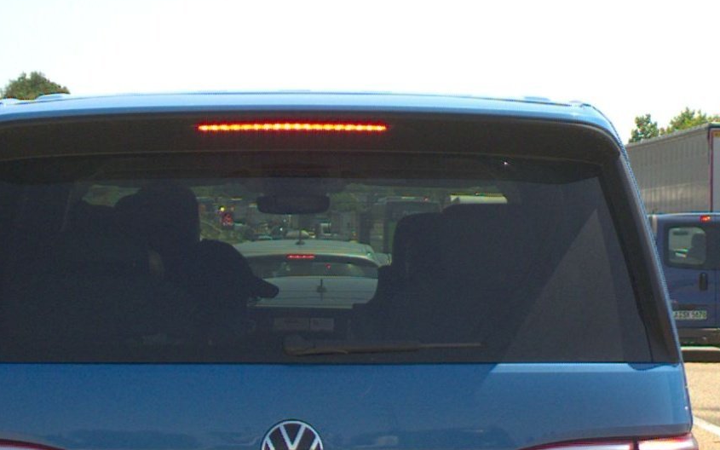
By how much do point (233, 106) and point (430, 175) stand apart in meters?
0.68

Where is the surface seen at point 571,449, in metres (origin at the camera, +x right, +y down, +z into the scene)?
(0.44, 0.46, 6.08)

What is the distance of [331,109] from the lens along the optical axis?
6556 mm

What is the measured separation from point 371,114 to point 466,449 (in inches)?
32.1

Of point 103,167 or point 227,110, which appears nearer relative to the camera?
point 103,167

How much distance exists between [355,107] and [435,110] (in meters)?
0.19

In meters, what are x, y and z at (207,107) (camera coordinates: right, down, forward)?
(-0.34, -0.26, 6.46)

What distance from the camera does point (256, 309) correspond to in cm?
623

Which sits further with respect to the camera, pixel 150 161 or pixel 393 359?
pixel 393 359

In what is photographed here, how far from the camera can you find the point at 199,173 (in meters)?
6.24

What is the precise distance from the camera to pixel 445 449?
19.9 ft

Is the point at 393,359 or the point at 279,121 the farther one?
the point at 393,359

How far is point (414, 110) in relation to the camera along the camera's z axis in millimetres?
6610

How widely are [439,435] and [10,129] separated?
112cm

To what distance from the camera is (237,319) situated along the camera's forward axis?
6227 mm

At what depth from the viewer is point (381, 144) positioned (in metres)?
6.08

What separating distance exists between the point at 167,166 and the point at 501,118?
762 mm

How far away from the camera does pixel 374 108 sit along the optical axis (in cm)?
651

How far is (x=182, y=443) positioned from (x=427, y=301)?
61 cm

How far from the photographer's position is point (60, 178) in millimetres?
6213

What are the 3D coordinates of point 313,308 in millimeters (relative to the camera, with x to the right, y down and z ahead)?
(-97, 172, 6068)
